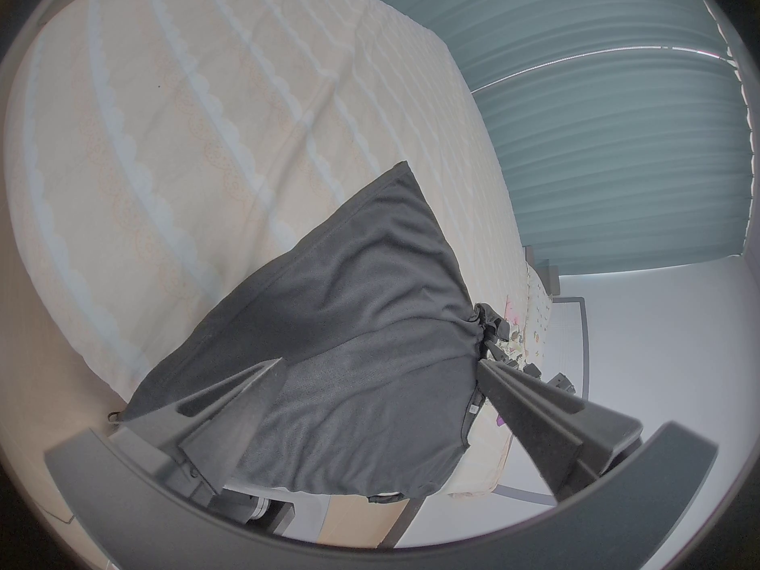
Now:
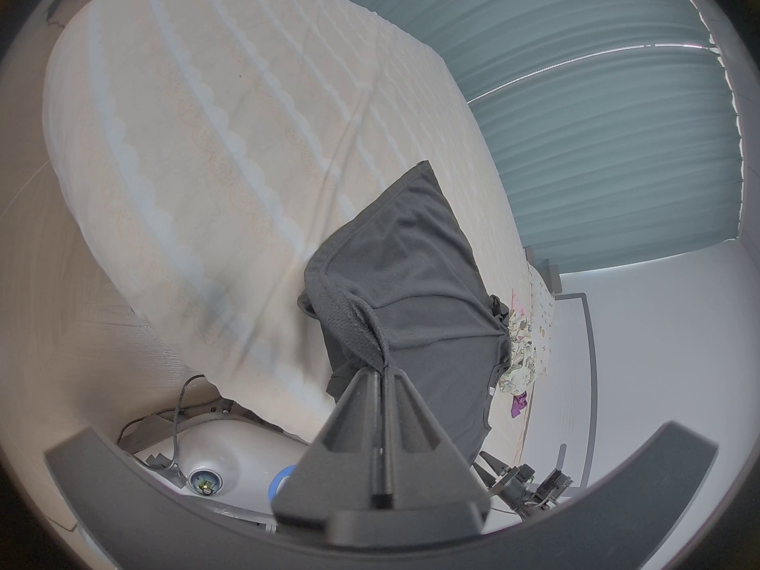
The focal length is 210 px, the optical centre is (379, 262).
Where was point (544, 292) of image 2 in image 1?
[542, 295]
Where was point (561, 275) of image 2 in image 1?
[560, 277]
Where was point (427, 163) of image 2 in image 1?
[405, 165]
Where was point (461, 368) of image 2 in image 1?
[434, 396]
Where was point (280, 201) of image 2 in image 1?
[193, 243]
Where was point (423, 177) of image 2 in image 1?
[399, 183]
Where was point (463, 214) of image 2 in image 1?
[452, 222]
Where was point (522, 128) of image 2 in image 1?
[528, 123]
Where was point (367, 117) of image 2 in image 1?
[328, 113]
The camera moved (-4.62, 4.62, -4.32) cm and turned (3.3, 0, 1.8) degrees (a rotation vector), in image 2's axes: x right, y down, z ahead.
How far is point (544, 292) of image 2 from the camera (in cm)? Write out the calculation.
Same point in image 1: (542, 295)
Lens distortion: too large to triangulate
Depth by eye ≈ 130.6 cm
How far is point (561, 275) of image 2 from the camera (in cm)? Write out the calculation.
Same point in image 1: (560, 277)
Lens distortion: too large to triangulate
Depth by eye ≈ 158.1 cm
